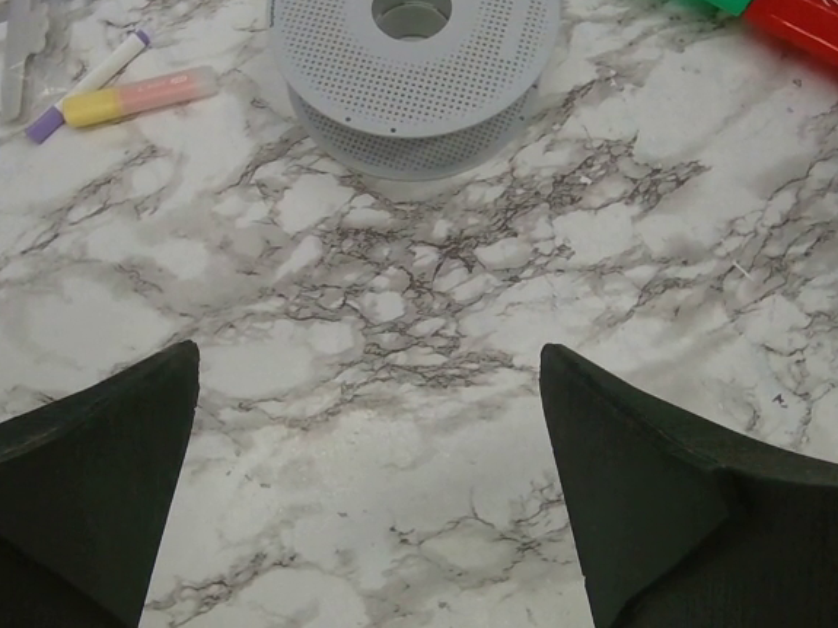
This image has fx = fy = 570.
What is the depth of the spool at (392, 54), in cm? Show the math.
True size: about 18.2 cm
Opposite edges: (274, 54), (550, 54)
Size in pixels = 550 - 274 = 276 px
Distance from the camera = focal length * true size / size in pixels = 570 * 18.2 / 276 = 37.6 cm
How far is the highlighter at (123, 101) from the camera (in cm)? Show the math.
True size: about 11.9 cm
Opposite edges: (65, 115), (217, 80)
Size in pixels = sqrt((217 - 65)^2 + (115 - 80)^2) = 156 px
Distance from the camera = focal length * true size / size in pixels = 570 * 11.9 / 156 = 43.5 cm
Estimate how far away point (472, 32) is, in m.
0.379
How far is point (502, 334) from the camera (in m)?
0.392
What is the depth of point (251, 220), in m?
0.421
